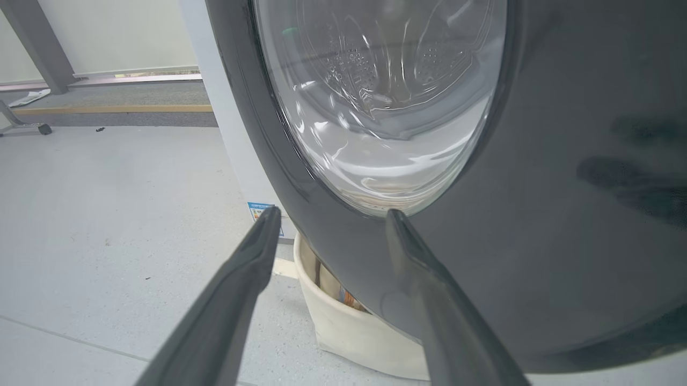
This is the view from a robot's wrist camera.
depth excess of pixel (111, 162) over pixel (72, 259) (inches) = 15.1
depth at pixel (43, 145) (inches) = 48.9
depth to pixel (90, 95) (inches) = 54.1
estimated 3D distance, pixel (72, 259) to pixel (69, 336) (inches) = 10.0
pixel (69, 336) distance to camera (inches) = 20.4
